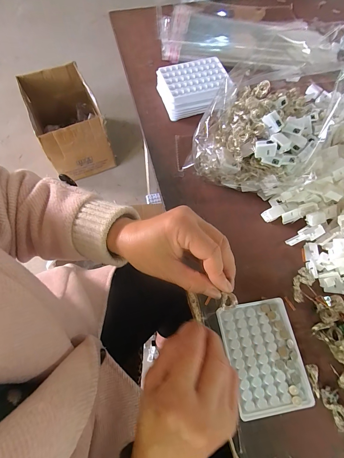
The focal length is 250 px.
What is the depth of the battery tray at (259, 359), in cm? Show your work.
Edges: (252, 302), (279, 415)
True size ≈ 15.1 cm
Size in the image = sqrt((279 - 252)^2 + (415 - 302)^2) = 116 px
Depth = focal length * true size / size in the image = 250 * 15.1 / 116 = 32.5 cm
